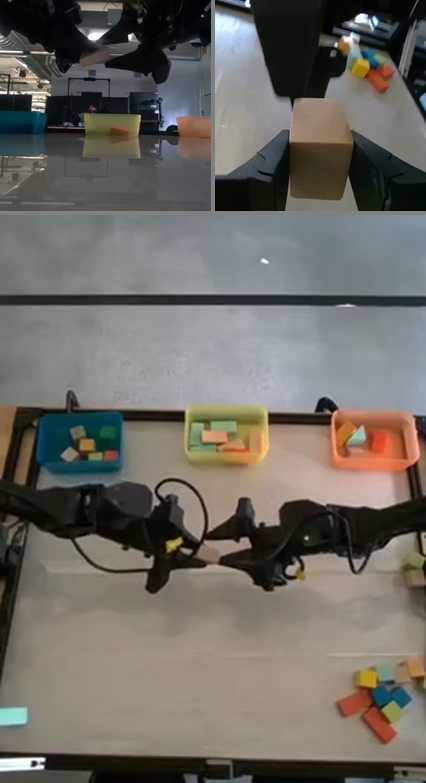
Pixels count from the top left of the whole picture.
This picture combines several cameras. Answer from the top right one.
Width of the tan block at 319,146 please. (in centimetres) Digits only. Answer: 3
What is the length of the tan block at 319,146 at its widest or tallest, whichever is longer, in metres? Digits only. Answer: 0.06
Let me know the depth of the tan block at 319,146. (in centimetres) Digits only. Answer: 9
